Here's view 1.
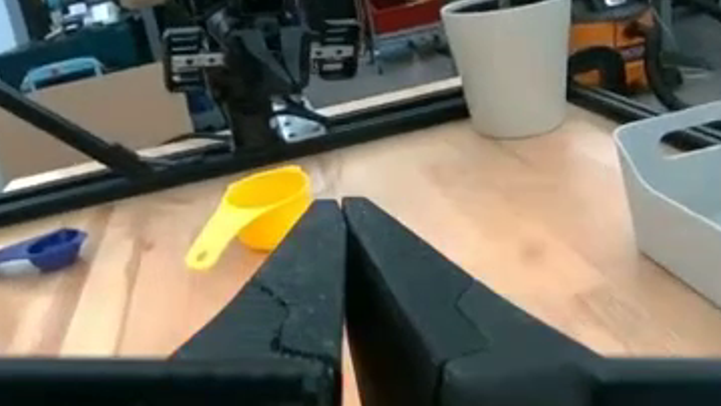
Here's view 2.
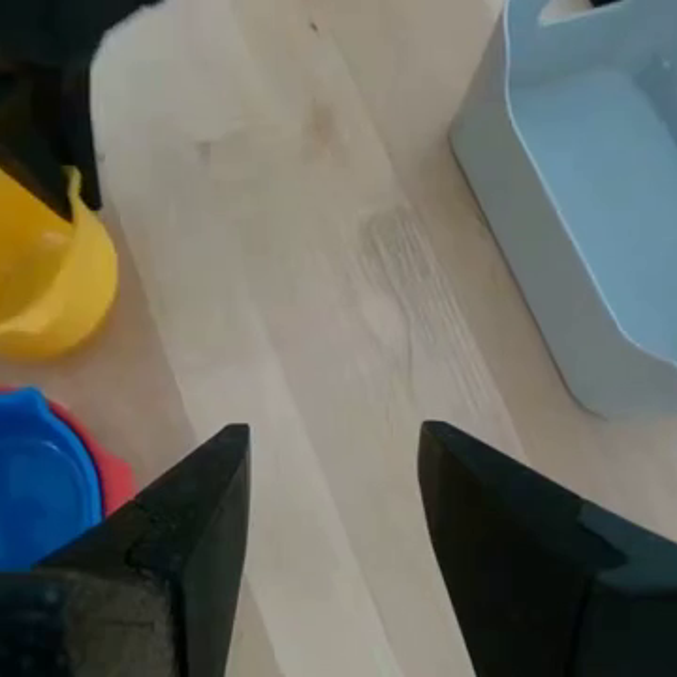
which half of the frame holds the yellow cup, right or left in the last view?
Left.
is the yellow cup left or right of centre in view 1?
Left.
